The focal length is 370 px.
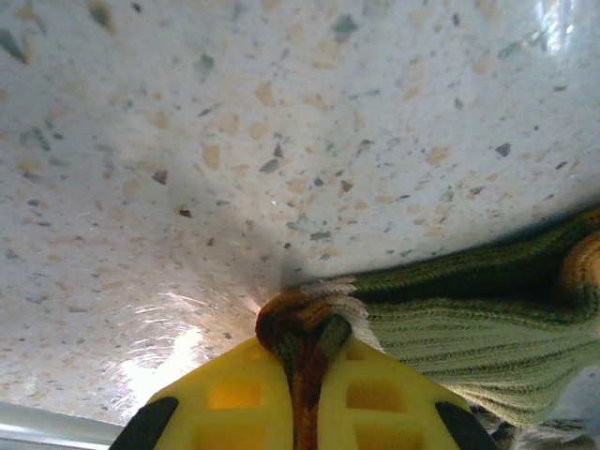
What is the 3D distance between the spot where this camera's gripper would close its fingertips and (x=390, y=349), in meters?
0.022

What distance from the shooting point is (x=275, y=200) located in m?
0.063

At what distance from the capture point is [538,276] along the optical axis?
8.4 centimetres

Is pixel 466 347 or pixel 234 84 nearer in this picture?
pixel 234 84

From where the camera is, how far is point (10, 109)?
0.045 metres

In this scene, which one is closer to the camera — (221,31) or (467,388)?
(221,31)

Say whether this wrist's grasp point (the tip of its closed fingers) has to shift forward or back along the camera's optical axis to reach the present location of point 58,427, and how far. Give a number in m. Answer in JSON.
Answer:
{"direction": "forward", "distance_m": 0.047}

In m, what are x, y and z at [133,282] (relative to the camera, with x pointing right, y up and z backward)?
(-0.034, -0.012, -0.075)

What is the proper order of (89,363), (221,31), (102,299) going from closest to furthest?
(221,31), (102,299), (89,363)

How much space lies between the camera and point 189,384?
2.63 inches

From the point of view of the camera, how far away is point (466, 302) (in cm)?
8.6

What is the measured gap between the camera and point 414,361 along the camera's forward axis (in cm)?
9.9

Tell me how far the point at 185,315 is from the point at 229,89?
0.195 feet

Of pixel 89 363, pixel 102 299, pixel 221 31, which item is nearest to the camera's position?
pixel 221 31

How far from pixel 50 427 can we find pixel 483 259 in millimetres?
165

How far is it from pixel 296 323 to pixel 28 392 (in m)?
0.090

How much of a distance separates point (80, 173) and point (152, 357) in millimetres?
67

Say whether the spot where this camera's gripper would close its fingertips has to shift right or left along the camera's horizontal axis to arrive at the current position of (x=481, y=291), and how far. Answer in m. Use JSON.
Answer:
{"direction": "right", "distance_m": 0.042}

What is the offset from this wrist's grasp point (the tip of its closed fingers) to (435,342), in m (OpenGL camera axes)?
(0.034, 0.004, 0.000)

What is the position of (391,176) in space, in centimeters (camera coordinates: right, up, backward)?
(1.5, 0.8, -6.2)

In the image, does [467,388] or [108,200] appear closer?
[108,200]

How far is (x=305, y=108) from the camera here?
0.050 meters

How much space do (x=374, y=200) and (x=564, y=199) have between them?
0.132 ft

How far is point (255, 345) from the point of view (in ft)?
0.275

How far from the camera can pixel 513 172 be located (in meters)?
0.065

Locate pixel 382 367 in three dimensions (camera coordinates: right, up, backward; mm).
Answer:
(17, -29, -73)
